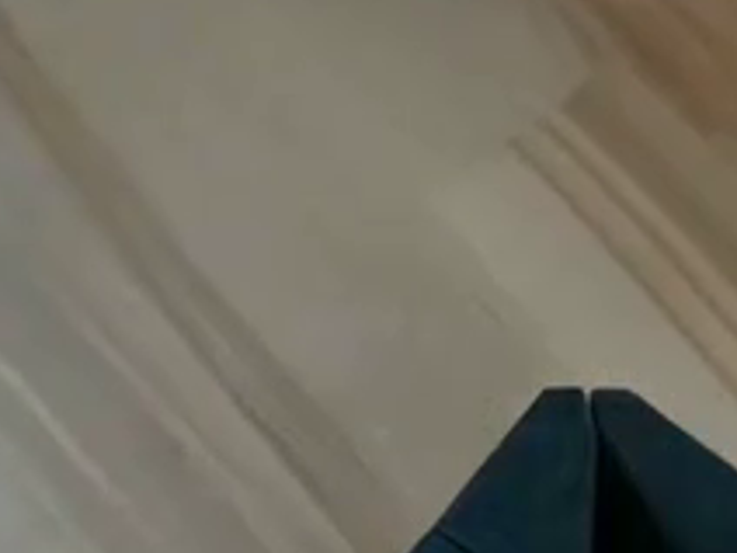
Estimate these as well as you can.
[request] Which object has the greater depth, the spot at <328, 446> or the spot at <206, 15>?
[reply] the spot at <206, 15>
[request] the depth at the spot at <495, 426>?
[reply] 17.5 cm
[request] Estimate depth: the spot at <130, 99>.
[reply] 19.7 cm
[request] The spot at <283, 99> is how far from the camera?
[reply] 19.7 cm
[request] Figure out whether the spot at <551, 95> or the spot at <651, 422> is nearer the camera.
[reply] the spot at <651, 422>
